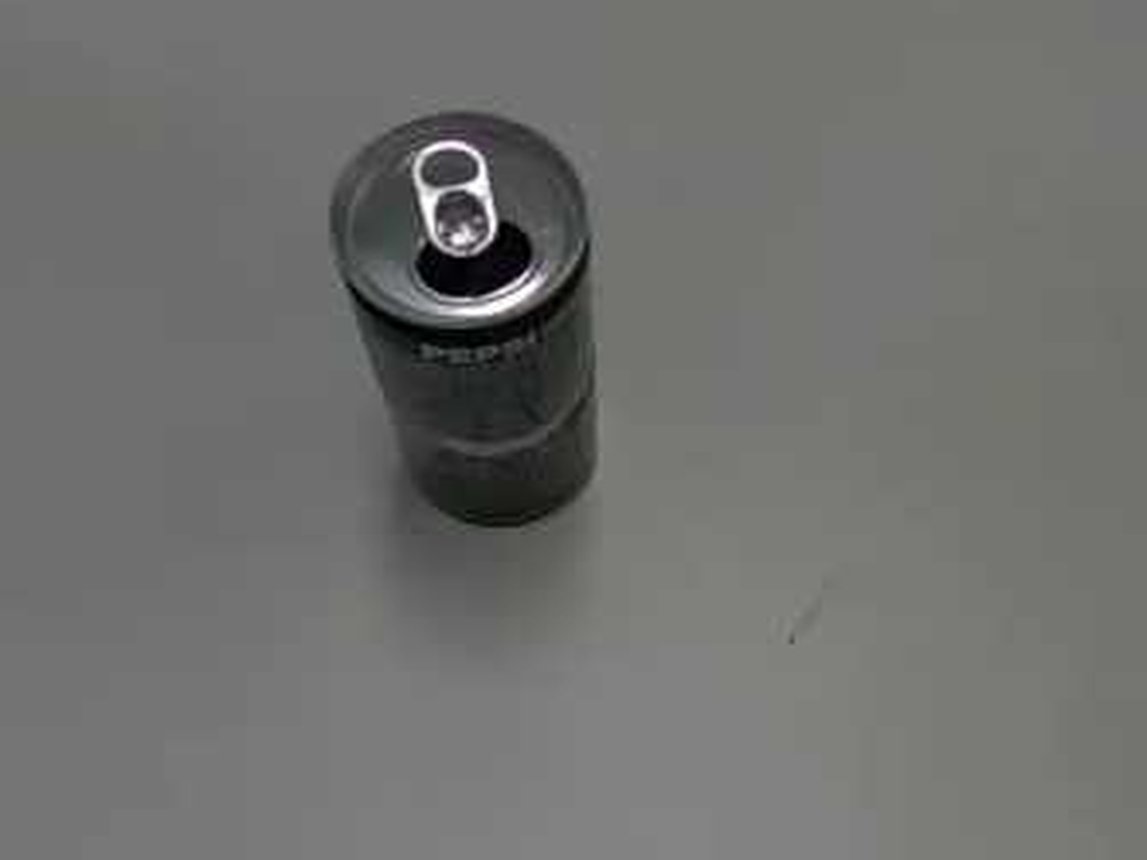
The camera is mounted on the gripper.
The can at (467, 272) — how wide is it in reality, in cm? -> About 4.8 centimetres across.
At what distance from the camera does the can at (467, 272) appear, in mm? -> 267 millimetres.
